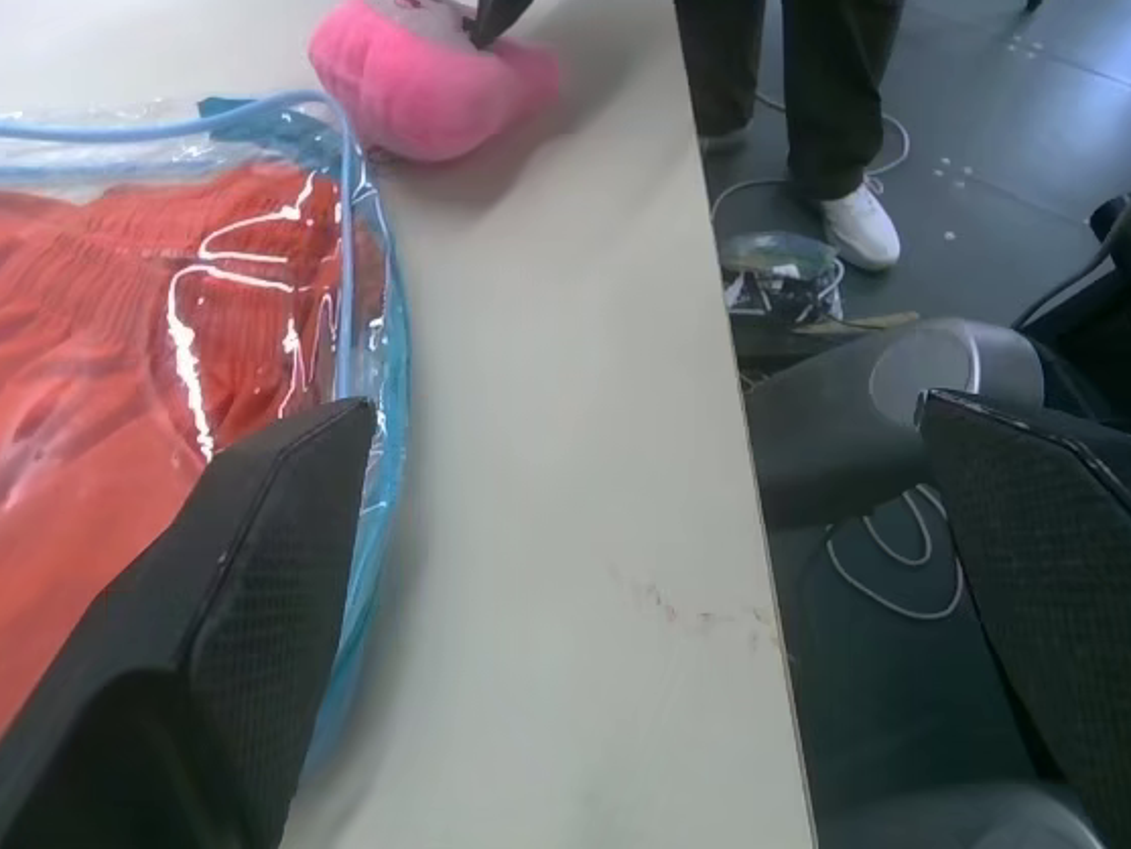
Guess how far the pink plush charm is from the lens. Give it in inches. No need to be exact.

11

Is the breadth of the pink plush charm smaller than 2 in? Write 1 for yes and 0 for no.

0

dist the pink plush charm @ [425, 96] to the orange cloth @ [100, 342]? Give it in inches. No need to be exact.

5

